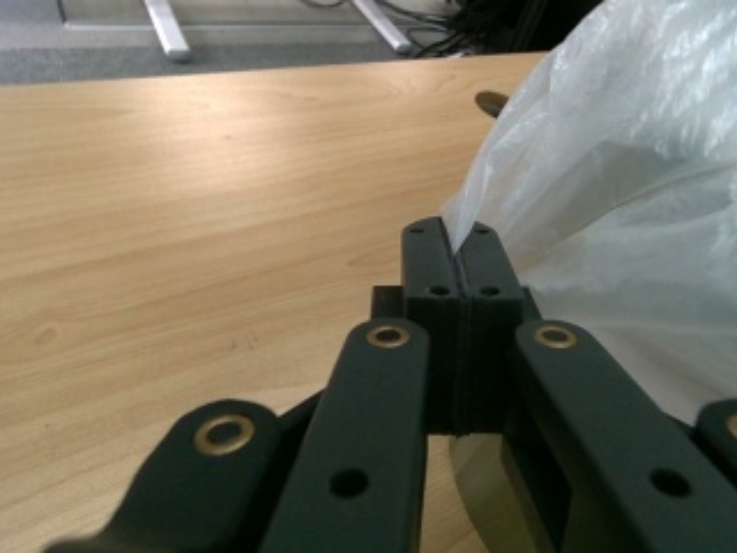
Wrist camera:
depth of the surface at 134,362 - 24.6 cm.
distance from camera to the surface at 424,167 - 38.4 cm.
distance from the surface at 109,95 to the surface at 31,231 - 13.2 cm.
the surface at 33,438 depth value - 21.8 cm.
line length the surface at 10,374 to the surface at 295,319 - 12.7 cm.
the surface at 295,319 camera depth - 27.7 cm.
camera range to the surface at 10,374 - 23.3 cm.
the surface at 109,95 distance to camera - 36.5 cm.
